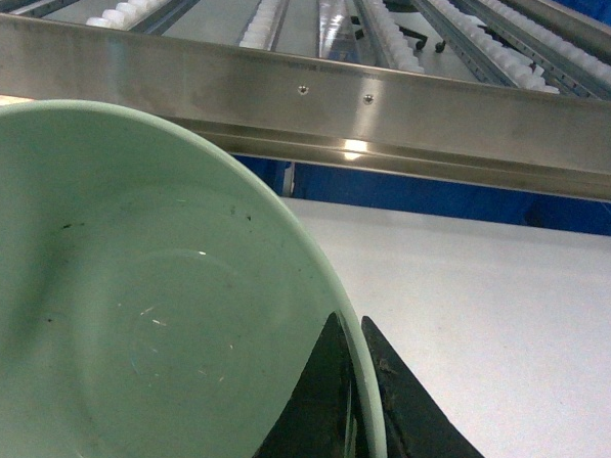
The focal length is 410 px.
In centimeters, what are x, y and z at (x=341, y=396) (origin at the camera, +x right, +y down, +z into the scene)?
(0.6, 2.9, 7.1)

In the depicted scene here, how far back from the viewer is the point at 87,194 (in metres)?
0.11

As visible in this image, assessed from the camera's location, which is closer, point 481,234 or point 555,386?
point 555,386

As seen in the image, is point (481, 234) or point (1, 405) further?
point (481, 234)

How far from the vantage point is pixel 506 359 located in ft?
1.27

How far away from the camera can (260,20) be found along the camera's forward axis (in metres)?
0.53

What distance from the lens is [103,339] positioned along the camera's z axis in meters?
0.12

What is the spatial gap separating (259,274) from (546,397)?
1.230ft

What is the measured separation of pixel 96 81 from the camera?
34.8cm

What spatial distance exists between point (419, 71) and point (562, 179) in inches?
7.39

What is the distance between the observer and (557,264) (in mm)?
484

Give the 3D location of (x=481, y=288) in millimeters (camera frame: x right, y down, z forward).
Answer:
(192, 66, 442)

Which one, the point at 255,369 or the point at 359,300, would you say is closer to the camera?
the point at 255,369

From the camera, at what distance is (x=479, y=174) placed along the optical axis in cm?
41.6

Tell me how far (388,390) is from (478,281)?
1.371 feet

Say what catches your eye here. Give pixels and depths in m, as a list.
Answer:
- green bowl (129, 320): 0.121 m
- white table (487, 289): 0.443 m

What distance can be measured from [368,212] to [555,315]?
23.2 centimetres

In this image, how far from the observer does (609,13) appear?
0.81 metres
